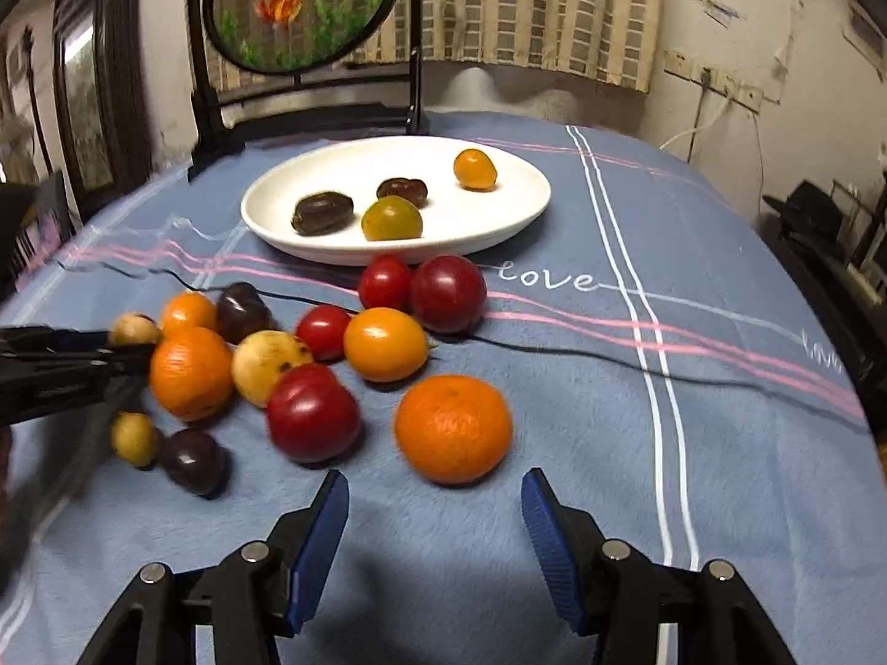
If someone at the camera is told to take the rightmost of the two, which do they pick, the orange at (453, 428) or the fruit at (134, 329)?
Answer: the orange
Which side of the fruit at (134, 329), right or left, should a spoon go if it must sit between the fruit at (134, 329) and the orange at (453, 428) in the picture?
Answer: right
